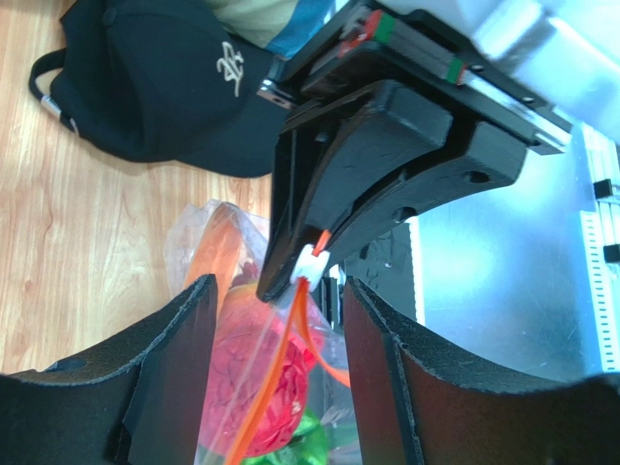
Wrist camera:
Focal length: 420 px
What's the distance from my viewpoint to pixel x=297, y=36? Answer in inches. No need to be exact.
19
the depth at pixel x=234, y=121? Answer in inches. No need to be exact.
17
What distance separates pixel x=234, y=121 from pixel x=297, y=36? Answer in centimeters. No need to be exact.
14
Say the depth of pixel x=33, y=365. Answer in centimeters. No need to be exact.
34
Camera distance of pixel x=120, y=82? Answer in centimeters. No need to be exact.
36
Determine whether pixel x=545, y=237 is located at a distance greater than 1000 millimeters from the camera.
no
